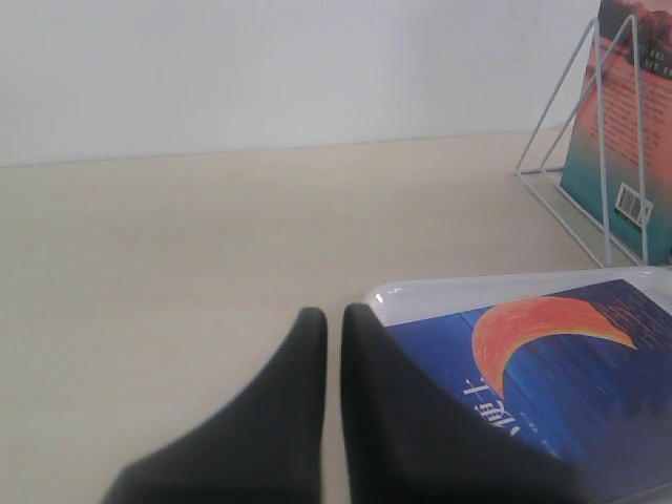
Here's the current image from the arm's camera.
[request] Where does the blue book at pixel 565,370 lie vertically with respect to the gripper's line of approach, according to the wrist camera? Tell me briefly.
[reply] 13.4 centimeters down in the wrist view.
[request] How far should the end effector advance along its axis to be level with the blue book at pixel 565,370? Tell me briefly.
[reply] 18.6 centimeters forward.
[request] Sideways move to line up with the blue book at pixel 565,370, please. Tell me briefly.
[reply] Estimate: 14.9 centimeters to the right.
